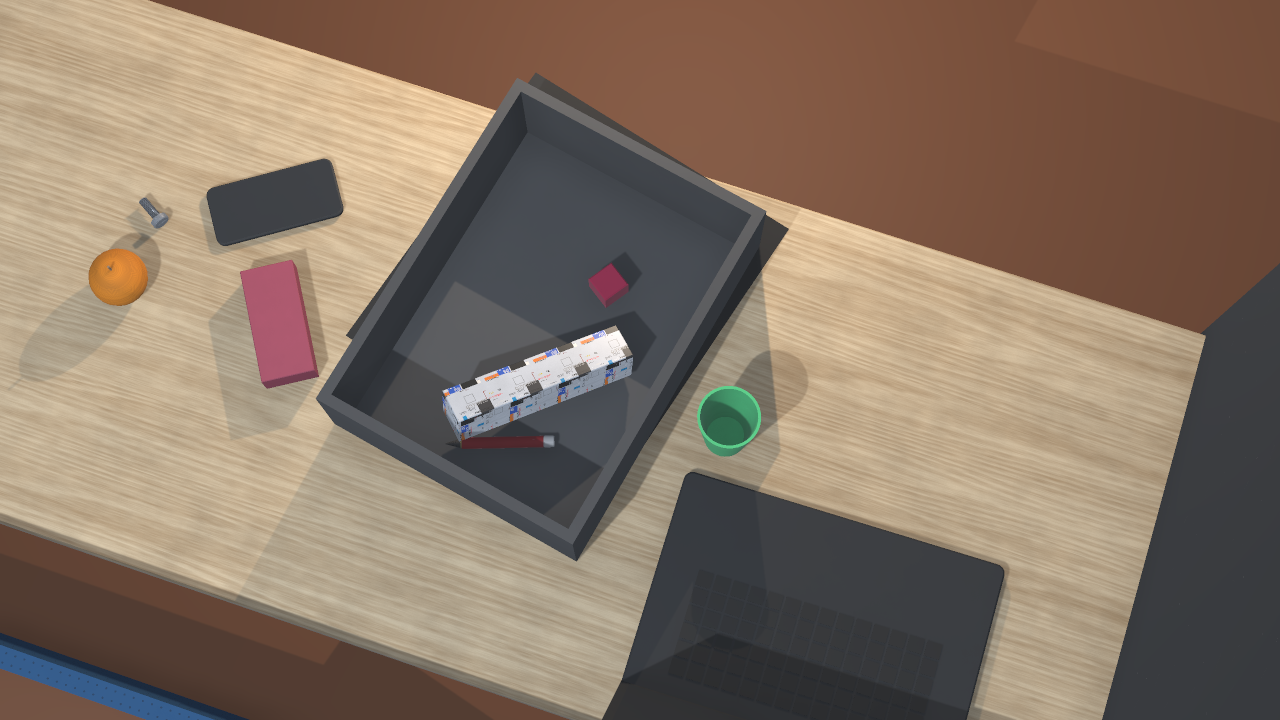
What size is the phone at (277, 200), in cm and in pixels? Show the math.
Real size: about 14.2 cm
Endpoints: (212, 218), (337, 185)
Apparent size = sqrt((337 - 212)^2 + (218 - 185)^2) = 129 px
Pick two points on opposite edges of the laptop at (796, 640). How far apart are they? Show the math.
Real size: about 34.8 cm
Endpoints: (648, 595), (972, 694)
Apparent size = sqrt((972 - 648)^2 + (694 - 595)^2) = 339 px
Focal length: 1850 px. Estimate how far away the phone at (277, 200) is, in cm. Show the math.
Depth = focal length * real size / apparent size = 1850 * 14.2 / 129 = 203.6 cm
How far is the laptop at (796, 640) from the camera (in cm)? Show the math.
Depth = focal length * real size / apparent size = 1850 * 34.8 / 339 = 189.9 cm
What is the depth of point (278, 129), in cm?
206.5
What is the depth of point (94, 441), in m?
1.978
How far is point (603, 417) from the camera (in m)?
1.980
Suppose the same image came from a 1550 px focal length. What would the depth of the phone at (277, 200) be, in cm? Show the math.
Depth = focal length * real size / apparent size = 1550 * 14.2 / 129 = 170.6 cm
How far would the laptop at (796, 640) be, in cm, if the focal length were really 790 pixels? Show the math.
Depth = focal length * real size / apparent size = 790 * 34.8 / 339 = 81.1 cm
